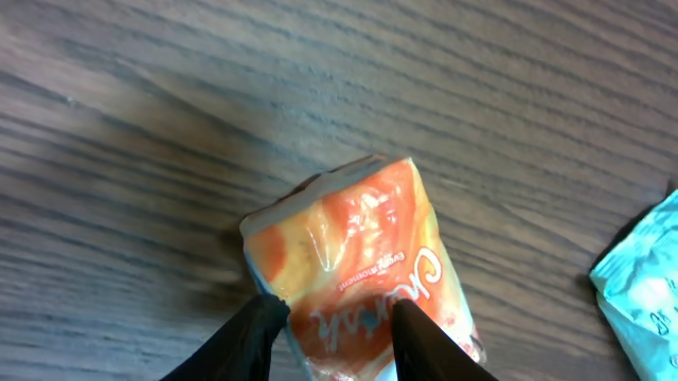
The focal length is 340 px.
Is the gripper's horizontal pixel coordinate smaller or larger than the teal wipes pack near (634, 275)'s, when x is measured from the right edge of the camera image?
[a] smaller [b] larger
b
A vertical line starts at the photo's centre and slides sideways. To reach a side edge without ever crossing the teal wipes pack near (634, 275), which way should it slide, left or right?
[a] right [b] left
b
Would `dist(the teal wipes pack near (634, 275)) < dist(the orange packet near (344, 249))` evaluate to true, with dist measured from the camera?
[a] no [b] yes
a
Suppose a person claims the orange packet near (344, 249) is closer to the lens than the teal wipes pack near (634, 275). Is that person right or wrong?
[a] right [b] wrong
a
